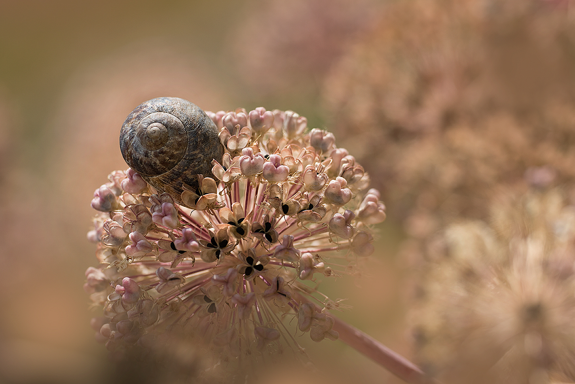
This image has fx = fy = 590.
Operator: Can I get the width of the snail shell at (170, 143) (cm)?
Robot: approx. 2.5 centimeters
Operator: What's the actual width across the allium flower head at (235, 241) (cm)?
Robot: approx. 7.7 centimeters
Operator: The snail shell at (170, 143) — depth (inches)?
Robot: approx. 5.5 inches
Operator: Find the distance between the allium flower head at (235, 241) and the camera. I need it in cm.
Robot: approx. 15.3 centimeters
